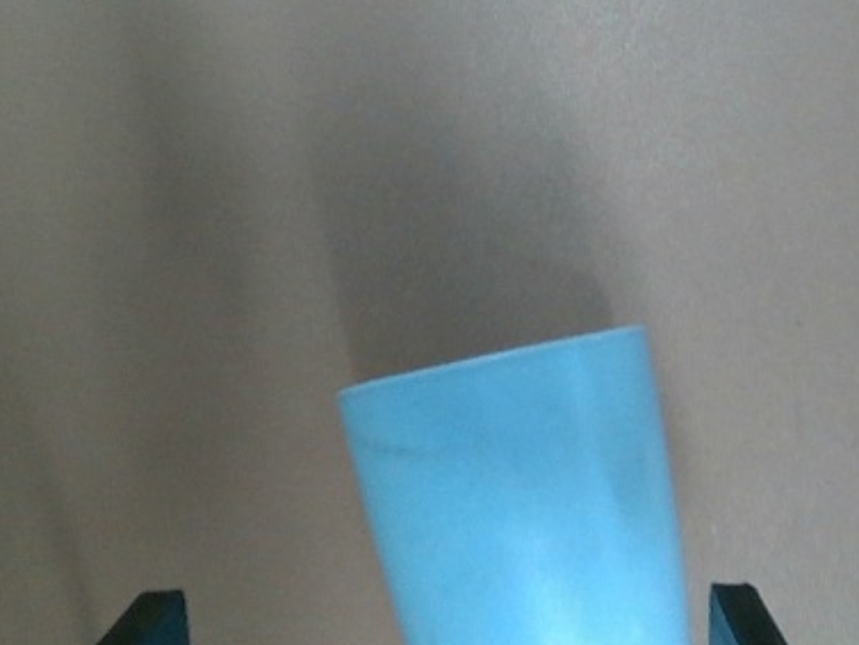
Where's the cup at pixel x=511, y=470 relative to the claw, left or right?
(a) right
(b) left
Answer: (a) right
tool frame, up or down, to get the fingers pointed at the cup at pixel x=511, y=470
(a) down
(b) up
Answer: (b) up
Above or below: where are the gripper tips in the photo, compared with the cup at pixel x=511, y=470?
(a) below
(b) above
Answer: (a) below
